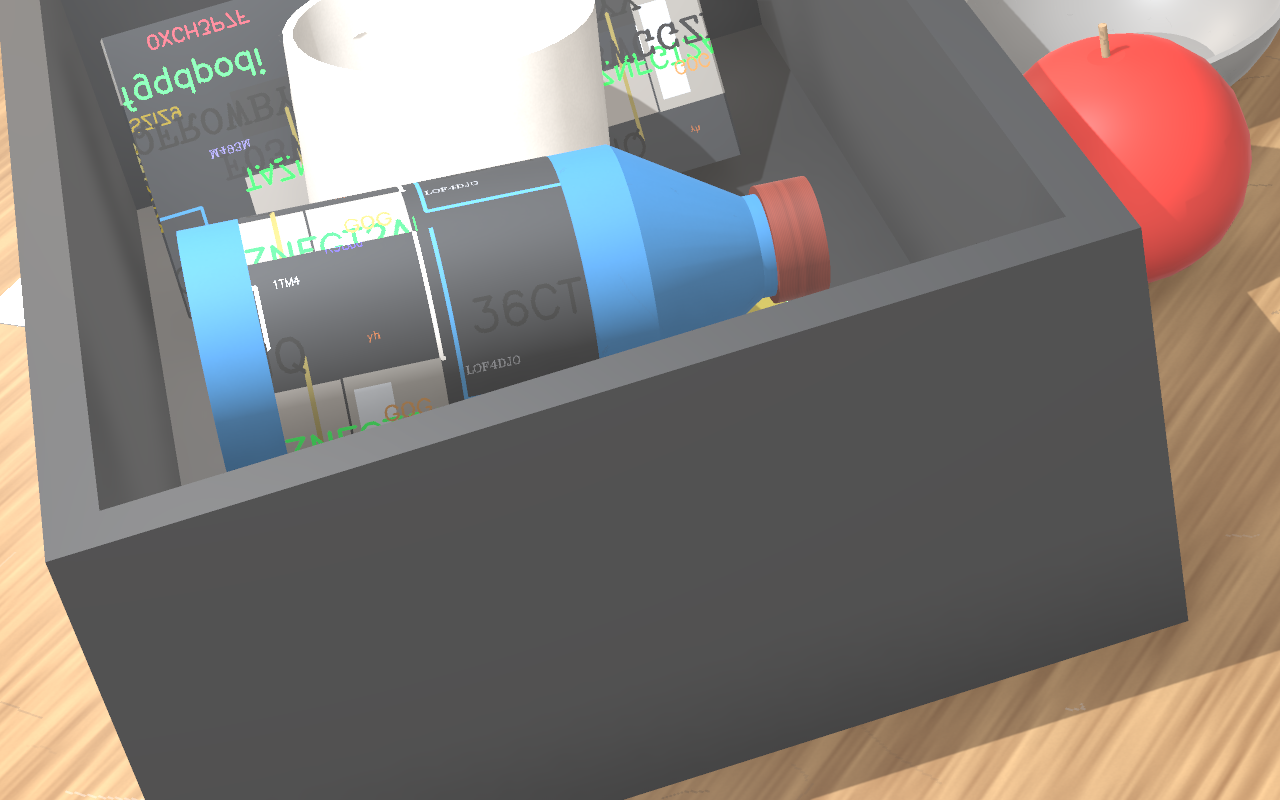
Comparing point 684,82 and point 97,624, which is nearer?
point 97,624

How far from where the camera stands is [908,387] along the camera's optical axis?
0.654 m

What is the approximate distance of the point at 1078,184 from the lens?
0.664m

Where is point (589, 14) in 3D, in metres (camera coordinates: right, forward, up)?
(-0.014, 0.797, 0.110)

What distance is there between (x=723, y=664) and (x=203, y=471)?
23.0 cm

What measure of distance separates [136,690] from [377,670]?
0.185 ft

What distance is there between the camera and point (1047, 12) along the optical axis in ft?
3.127

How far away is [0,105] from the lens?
109.1 centimetres

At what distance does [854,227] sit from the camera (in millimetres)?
889

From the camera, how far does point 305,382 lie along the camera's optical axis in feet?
2.155

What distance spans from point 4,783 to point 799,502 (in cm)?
24.2

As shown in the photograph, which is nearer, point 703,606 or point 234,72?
point 703,606

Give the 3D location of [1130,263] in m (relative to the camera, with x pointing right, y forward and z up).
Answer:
(0.114, 0.649, 0.032)

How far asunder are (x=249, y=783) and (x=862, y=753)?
0.151 m

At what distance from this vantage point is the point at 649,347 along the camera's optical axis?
646 millimetres

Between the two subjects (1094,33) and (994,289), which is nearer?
(994,289)

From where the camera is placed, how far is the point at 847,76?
875mm
